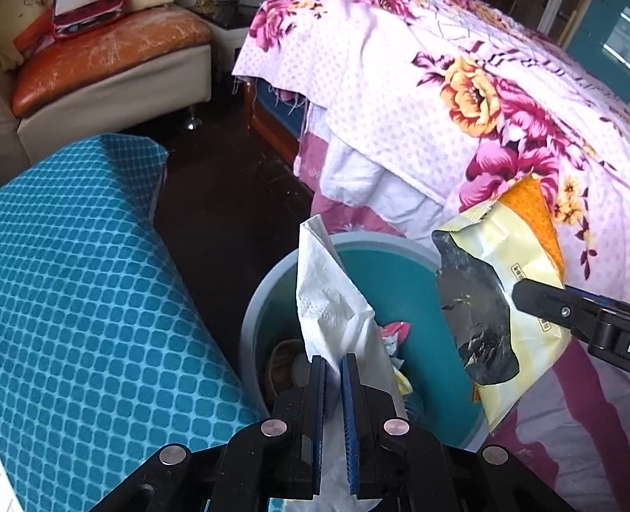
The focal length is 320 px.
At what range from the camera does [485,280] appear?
156 millimetres

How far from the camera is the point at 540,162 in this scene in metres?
0.259

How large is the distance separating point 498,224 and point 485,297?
4.1cm

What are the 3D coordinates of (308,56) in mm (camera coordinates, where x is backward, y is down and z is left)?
(-444, -318, 13)

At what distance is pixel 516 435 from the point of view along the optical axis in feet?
1.219

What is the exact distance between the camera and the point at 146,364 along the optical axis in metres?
0.163

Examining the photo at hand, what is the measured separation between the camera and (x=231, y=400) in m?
0.161

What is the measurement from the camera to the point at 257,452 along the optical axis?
0.207 ft

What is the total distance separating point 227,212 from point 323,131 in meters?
0.485

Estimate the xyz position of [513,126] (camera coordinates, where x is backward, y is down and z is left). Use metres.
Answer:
(-0.274, -0.142, -0.206)

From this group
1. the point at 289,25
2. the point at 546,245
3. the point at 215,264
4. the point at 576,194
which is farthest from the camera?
the point at 215,264

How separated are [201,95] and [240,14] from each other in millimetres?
622

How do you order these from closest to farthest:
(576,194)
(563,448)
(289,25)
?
(576,194) → (563,448) → (289,25)

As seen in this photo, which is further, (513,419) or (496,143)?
(513,419)

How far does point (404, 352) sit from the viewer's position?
1.328 ft

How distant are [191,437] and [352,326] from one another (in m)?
0.110

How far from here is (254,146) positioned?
3.477 ft

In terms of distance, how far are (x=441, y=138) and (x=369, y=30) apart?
206 mm

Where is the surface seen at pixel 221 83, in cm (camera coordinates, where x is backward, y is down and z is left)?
(-117.3, -72.7, 39.1)

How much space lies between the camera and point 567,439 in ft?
0.975

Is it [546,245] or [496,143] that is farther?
[496,143]

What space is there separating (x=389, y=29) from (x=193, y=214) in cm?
71.7

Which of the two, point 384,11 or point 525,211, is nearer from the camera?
point 525,211
